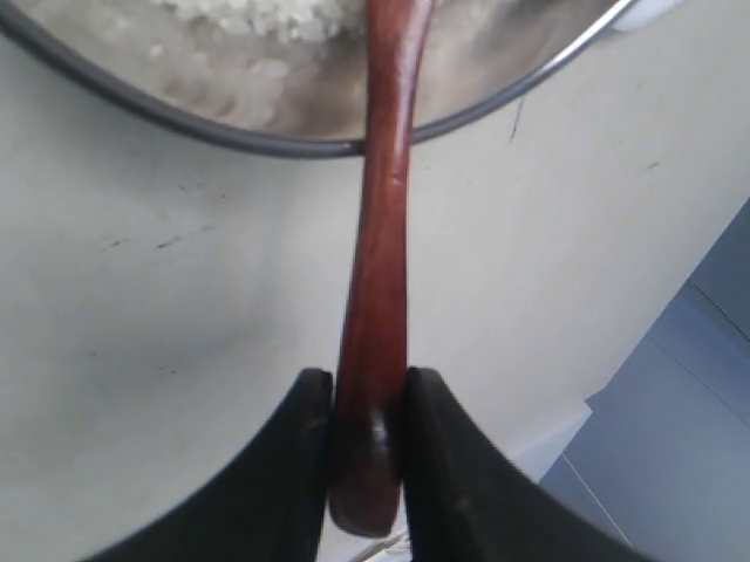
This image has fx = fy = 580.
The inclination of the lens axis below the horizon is 31°.
